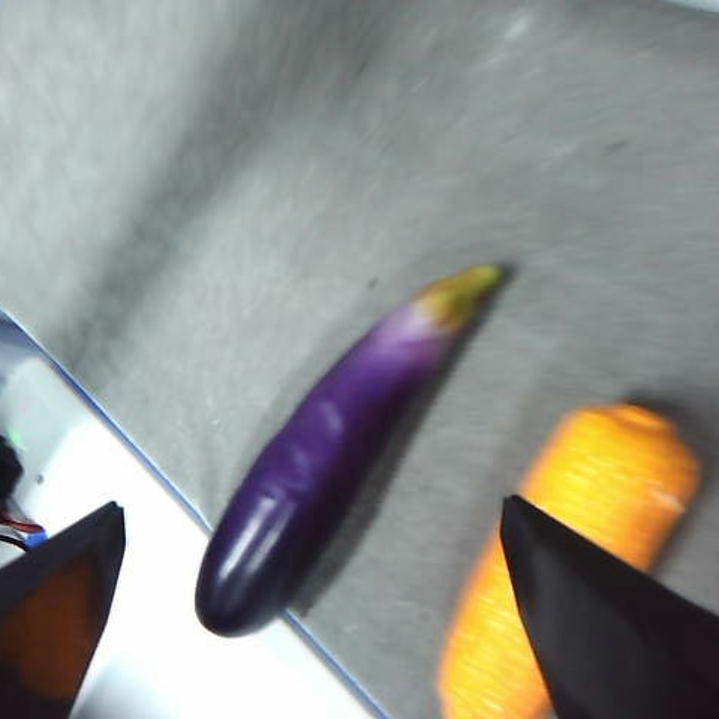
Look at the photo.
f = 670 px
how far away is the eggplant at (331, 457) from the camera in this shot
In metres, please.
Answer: 0.286 metres
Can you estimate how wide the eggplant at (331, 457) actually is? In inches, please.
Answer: 1.6 inches
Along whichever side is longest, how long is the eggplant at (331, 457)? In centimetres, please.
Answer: 18.1 centimetres
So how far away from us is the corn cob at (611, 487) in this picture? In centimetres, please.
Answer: 22.5 centimetres
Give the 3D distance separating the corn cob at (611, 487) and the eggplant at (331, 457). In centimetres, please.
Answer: 11.0 centimetres
